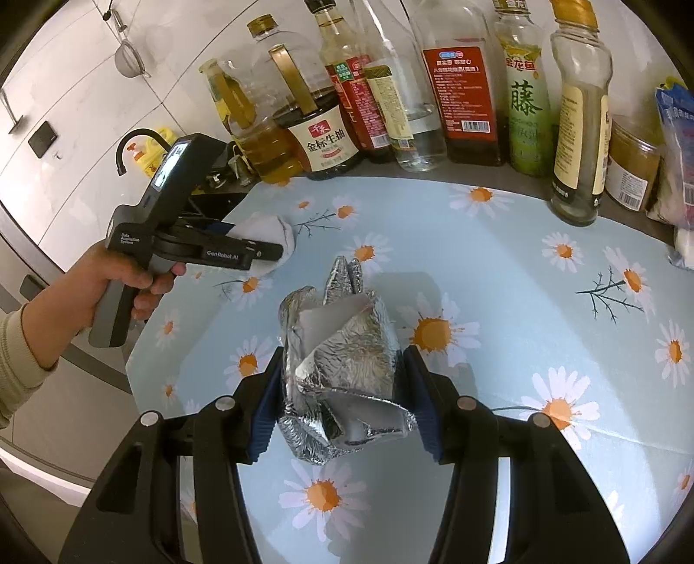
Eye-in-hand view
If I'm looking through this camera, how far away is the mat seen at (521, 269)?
~0.173 m
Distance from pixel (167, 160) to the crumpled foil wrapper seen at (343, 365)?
~0.228 m
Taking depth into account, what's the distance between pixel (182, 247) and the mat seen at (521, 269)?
~0.260 m
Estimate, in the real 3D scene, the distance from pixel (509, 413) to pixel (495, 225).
~0.157 m
